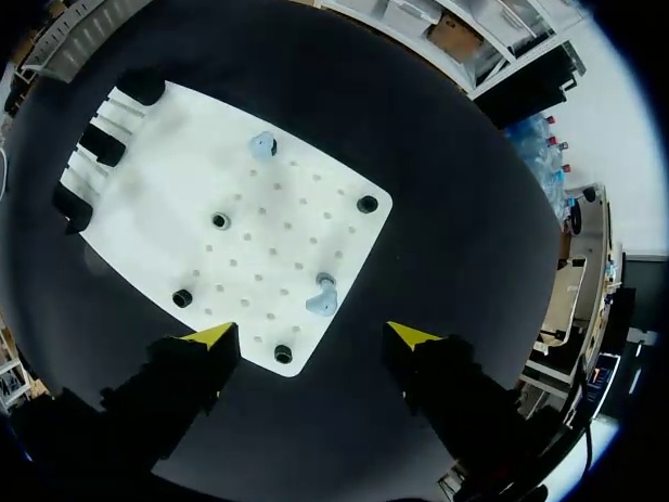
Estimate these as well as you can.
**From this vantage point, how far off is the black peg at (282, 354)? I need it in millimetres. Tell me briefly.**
Looks like 142mm.

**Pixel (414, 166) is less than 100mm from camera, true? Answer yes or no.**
No.

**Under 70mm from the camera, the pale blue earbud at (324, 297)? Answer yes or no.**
No.

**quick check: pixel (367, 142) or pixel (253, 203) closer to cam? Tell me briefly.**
Looks like pixel (253, 203).

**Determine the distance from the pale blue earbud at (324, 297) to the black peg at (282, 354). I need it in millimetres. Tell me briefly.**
approx 55mm

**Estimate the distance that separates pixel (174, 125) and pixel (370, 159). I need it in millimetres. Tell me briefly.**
Looks like 161mm.

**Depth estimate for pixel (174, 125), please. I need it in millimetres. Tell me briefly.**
Close to 125mm.

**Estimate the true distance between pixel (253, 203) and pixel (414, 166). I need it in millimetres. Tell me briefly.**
I'd say 136mm.

